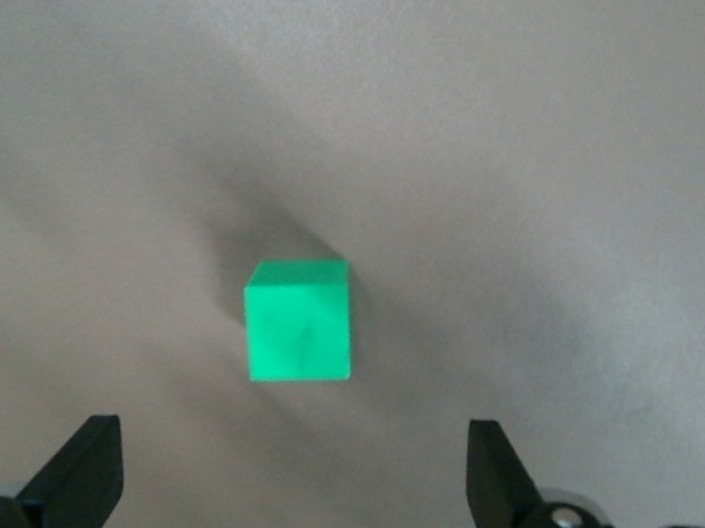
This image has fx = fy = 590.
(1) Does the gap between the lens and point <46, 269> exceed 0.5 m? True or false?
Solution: False.
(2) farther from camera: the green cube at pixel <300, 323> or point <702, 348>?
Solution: Point <702, 348>.
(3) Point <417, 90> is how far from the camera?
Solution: 0.205 m.
